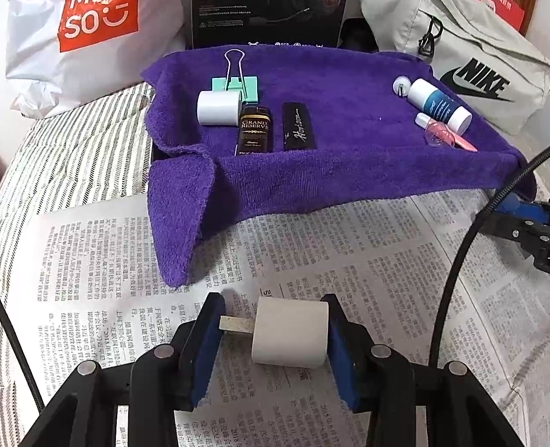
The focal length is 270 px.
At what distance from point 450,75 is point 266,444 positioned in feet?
1.476

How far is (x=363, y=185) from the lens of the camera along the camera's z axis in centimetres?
15.8

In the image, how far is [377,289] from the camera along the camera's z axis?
0.134 meters

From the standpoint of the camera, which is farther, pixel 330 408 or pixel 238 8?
pixel 238 8

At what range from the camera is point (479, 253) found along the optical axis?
0.505 feet

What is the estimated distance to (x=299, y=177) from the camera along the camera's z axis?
0.464 feet

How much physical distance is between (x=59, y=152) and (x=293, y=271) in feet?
0.778

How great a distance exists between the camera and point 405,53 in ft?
0.953

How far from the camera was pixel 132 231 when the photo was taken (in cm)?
14.0

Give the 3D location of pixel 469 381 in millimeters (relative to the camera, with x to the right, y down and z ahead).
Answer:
(59, 47, 53)

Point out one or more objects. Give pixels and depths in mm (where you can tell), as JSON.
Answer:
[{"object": "newspaper", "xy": [363, 261], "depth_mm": 143}, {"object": "white Miniso bag", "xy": [88, 17]}, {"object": "white plug adapter", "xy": [291, 337], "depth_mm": 94}]

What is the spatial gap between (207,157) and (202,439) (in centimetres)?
12.6

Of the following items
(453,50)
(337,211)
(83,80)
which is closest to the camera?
(337,211)

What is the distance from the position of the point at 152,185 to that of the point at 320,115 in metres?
0.163

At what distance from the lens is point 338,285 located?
134 mm

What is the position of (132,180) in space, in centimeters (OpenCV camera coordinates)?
(-10.0, -3.1, 16.7)

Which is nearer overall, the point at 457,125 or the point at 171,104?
the point at 171,104

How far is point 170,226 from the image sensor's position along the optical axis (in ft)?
0.374
